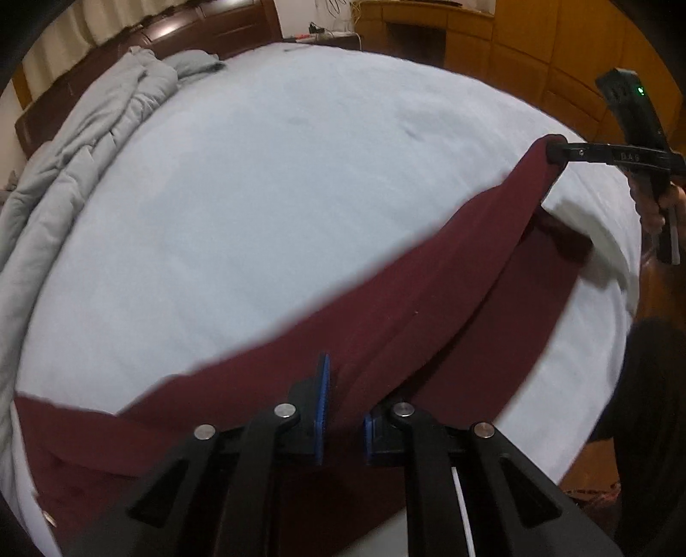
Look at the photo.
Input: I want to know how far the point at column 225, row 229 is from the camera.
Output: 27.7 cm
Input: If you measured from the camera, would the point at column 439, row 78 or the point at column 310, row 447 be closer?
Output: the point at column 310, row 447
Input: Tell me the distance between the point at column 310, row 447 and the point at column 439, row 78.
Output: 71.0 cm
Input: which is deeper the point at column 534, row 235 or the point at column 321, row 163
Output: the point at column 321, row 163
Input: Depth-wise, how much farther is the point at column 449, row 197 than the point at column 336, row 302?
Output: 3.8 cm
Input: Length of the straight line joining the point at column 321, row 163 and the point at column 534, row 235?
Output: 27.0 cm
